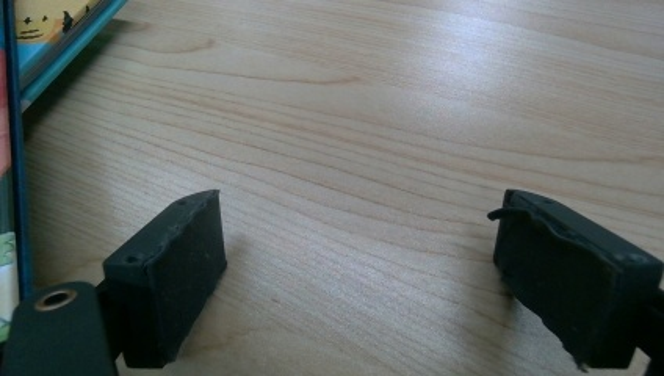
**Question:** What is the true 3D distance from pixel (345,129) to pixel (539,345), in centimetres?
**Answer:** 8.7

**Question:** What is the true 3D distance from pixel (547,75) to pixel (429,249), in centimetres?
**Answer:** 9.2

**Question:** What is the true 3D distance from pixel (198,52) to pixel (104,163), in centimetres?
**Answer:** 6.0

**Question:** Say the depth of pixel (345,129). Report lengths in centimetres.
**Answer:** 12.4

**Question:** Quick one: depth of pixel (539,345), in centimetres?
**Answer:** 8.8

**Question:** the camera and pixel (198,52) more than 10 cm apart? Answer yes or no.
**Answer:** yes

